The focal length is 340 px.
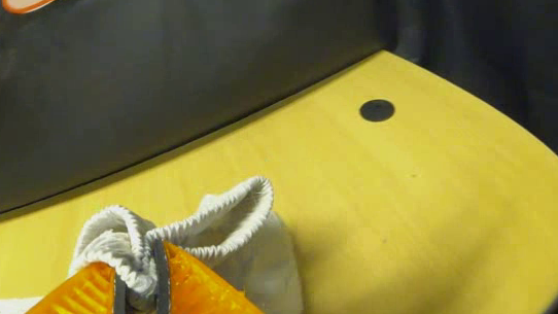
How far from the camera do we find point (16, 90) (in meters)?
0.345

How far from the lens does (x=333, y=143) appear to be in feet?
1.638

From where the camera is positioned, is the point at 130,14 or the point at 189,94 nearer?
the point at 130,14

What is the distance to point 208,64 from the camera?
0.474 meters

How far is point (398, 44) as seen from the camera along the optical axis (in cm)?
66.9

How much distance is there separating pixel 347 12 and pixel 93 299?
0.603 m

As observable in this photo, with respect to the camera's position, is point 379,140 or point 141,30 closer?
point 141,30

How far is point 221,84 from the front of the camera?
0.508 metres

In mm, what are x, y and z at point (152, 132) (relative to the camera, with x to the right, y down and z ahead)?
(-203, -44, 503)

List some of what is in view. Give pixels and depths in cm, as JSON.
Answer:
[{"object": "gathered waistband", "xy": [134, 239], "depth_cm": 13.2}]

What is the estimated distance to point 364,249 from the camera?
0.354 meters

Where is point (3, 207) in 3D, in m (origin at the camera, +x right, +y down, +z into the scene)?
(-0.504, 0.135, 0.462)

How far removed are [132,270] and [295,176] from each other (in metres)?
0.366

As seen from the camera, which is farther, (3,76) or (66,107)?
(66,107)

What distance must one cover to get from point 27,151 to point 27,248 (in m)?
0.195

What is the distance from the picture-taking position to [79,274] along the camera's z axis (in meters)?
0.099

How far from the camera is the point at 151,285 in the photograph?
0.106 metres

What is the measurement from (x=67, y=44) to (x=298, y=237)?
1.360 feet
